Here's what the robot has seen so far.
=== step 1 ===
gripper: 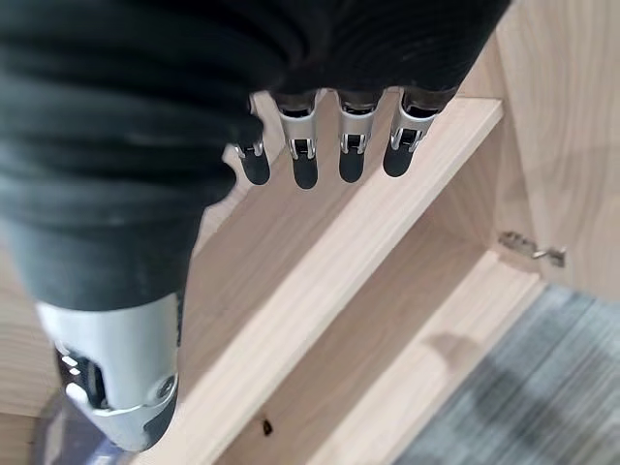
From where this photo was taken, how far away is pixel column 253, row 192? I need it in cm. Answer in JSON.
{"value_cm": 55.2}
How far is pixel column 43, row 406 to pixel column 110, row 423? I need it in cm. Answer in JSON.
{"value_cm": 66.3}
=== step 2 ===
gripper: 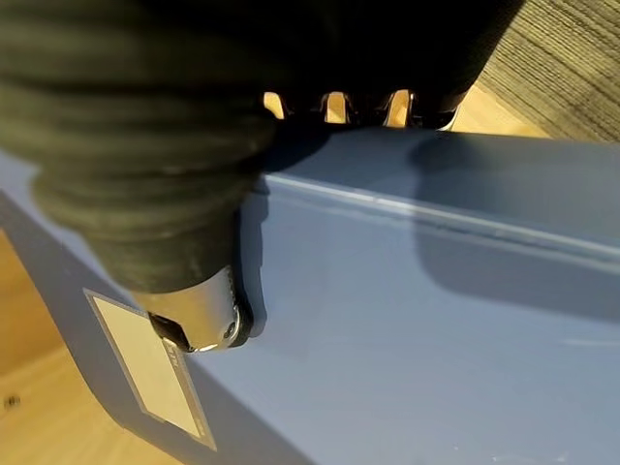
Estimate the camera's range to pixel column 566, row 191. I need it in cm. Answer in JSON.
{"value_cm": 6.3}
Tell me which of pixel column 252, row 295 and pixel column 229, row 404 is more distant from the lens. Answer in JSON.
{"value": "pixel column 229, row 404"}
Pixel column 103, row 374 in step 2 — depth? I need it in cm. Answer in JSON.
{"value_cm": 18.1}
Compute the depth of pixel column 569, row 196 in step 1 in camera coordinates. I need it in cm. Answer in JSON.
{"value_cm": 33.7}
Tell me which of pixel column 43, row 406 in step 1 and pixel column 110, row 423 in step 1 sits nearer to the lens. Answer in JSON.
{"value": "pixel column 110, row 423 in step 1"}
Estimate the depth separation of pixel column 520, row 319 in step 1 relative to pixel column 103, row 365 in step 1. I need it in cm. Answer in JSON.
{"value_cm": 48.2}
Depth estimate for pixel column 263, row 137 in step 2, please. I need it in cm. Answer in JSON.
{"value_cm": 6.7}
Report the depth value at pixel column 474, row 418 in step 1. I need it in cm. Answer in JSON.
{"value_cm": 55.3}
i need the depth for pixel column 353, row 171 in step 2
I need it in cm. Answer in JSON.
{"value_cm": 6.9}
